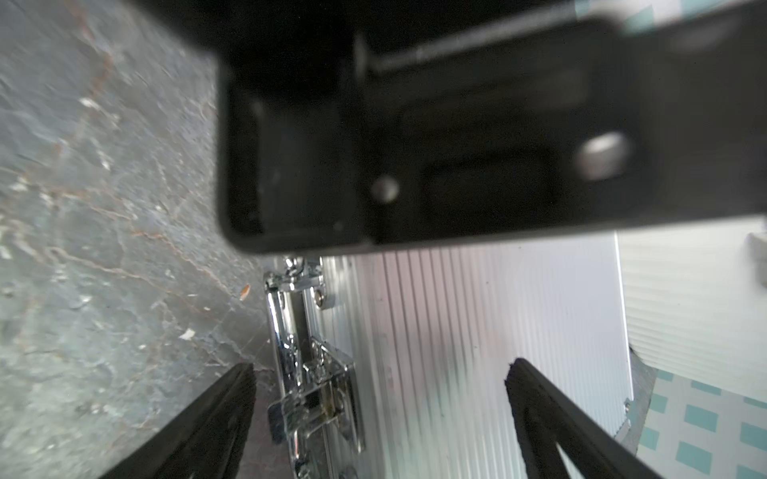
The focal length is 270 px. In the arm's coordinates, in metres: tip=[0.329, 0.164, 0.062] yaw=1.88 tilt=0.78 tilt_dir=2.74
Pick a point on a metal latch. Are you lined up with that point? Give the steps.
Metal latch: pixel (315, 370)
Going straight down, the gripper lands at: (379, 385)
Offset right in the image ~ -0.018 m
Offset up in the image ~ 0.004 m
Image right, in the arm's axes = (cos(yaw), sin(yaw)) = (cos(1.88), sin(1.88)) = (-0.304, 0.953)
Image up, in the arm's axes = (-sin(yaw), cos(yaw)) = (-0.953, -0.304)
Move = offset right * image right + offset up * image up = -0.018 * (-0.304, 0.953) + 0.004 * (-0.953, -0.304) = (0.002, -0.018) m
Goal = tip + move = (0.329, 0.164) + (0.002, -0.018) = (0.331, 0.146) m
Distance to move = sqrt(0.002**2 + (-0.018)**2) = 0.018 m
Lined up (within 0.02 m)? 0.018 < 0.02, so yes
